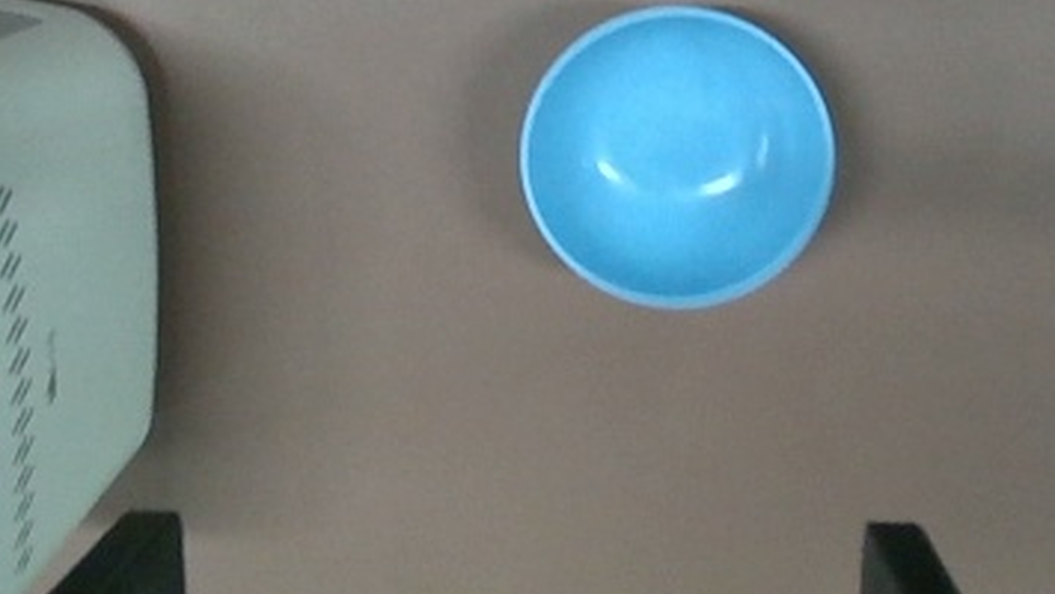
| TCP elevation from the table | 39 centimeters |
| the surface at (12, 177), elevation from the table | 14 centimeters |
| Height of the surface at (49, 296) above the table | 12 centimeters |
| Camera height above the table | 53 centimeters |
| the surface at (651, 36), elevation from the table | 2 centimeters |
